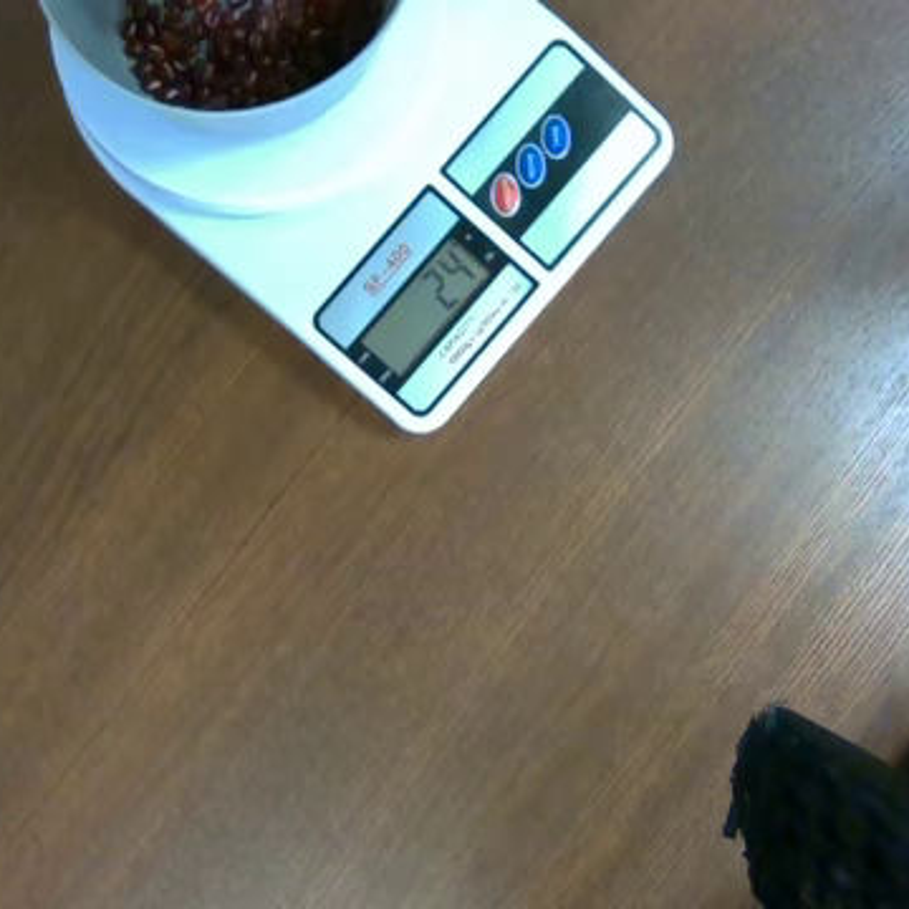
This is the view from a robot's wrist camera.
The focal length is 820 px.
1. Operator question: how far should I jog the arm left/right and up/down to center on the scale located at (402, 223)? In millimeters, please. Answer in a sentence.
Centering the claw on the scale means moving it 13 mm right and 16 mm up.
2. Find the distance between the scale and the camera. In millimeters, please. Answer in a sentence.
Seen from the camera, the scale lies at a depth of 302 mm.
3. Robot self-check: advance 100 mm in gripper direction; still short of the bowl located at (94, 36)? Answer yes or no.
Yes
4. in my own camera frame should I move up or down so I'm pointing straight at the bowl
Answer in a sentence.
To point right at the bowl, the image-frame shift for the gripper is up.
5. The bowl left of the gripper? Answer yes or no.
Yes
